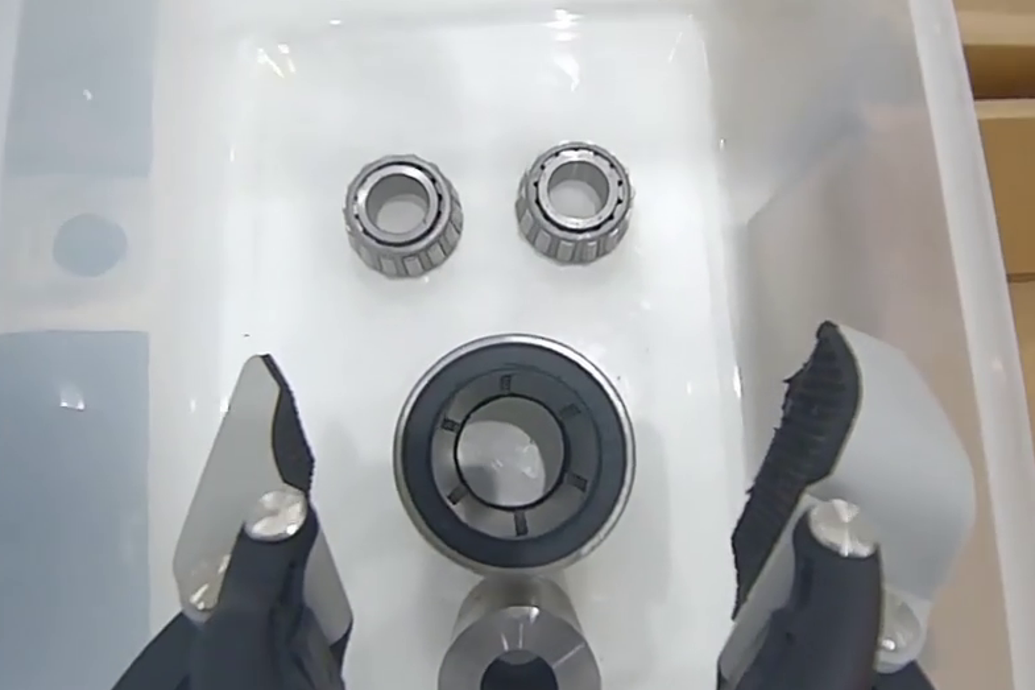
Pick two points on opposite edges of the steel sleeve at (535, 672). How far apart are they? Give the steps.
True span: about 3.6 cm
Endpoints: (439, 672), (597, 672)
Span in pixels = 597 - 439 = 158 px
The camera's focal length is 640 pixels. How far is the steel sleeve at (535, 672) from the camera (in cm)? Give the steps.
Distance = focal length * true span / span in pixels = 640 * 3.6 / 158 = 14.6 cm
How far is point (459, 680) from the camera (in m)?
0.145
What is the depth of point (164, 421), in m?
0.201
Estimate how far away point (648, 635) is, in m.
0.195
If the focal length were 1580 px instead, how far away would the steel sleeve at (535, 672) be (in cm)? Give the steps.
Distance = focal length * true span / span in pixels = 1580 * 3.6 / 158 = 36.0 cm
